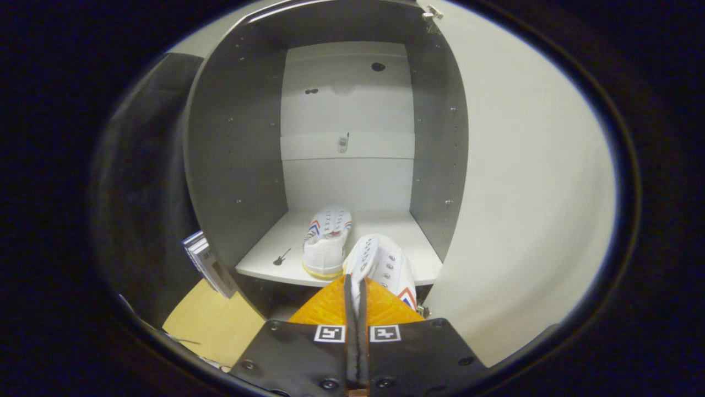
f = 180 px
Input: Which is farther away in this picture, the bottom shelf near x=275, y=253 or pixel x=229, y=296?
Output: Pixel x=229, y=296 is the farther one.
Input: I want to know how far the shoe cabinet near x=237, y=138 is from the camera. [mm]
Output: Roughly 239 mm from the viewpoint.
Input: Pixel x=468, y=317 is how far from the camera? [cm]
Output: Its depth is about 13.6 cm.
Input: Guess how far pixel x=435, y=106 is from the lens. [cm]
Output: Looks like 25.0 cm.
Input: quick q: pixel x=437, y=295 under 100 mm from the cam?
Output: nope
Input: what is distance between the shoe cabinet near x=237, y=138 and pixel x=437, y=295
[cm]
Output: They're about 44.1 cm apart.
